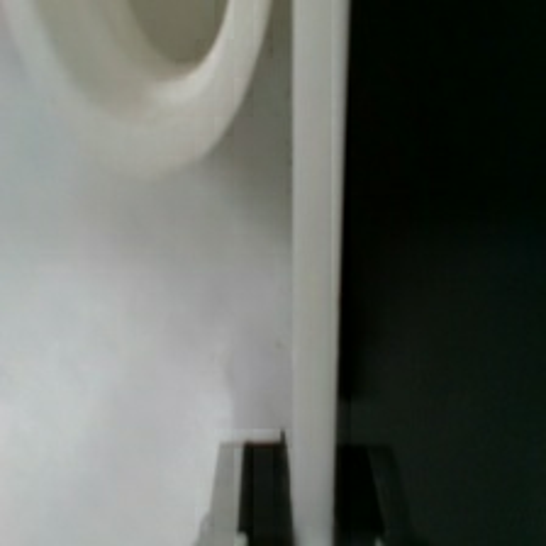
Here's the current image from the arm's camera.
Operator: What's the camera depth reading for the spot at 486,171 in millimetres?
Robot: The depth is 81 millimetres.
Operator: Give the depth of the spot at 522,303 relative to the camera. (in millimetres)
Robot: Looks like 88 millimetres.
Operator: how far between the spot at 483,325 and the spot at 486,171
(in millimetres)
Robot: Best guess: 21 millimetres.
